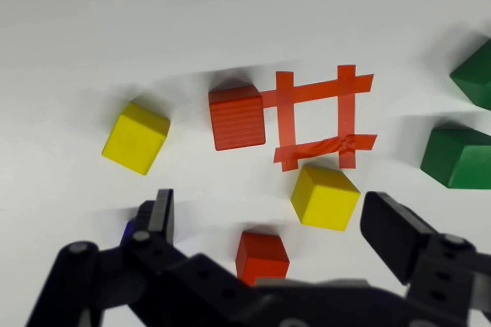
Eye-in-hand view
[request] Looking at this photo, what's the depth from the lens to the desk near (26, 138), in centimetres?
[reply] Roughly 38.8 centimetres
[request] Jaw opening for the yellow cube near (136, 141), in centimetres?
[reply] Roughly 4.9 centimetres
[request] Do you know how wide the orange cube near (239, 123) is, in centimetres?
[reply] Roughly 4.9 centimetres
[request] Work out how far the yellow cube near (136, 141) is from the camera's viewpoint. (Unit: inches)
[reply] Roughly 13.2 inches
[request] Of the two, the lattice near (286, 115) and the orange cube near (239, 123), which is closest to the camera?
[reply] The orange cube
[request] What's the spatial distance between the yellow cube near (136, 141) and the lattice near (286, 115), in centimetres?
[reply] Roughly 16.4 centimetres
